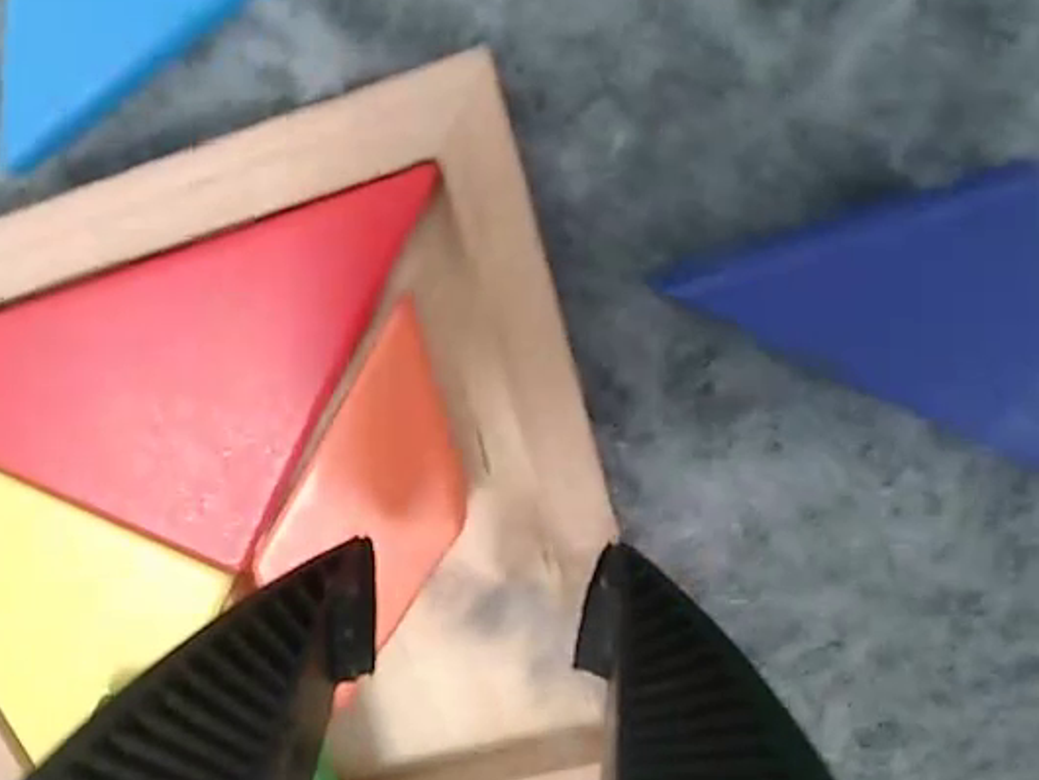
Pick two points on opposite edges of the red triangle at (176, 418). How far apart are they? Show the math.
True span ≈ 4.7 cm
Opposite edges: (125, 268), (226, 565)
Span in the image = √((226 - 125)² + (565 - 268)²) = 314 px
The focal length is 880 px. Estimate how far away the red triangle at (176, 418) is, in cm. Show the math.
Distance from the camera = focal length × true span / span in the image = 880 × 4.7 / 314 = 13.2 cm
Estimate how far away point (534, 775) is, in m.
0.151
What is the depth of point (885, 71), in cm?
11.4
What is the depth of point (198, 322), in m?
0.124
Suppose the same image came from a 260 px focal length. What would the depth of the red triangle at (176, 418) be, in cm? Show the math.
Distance from the camera = focal length × true span / span in the image = 260 × 4.7 / 314 = 3.9 cm
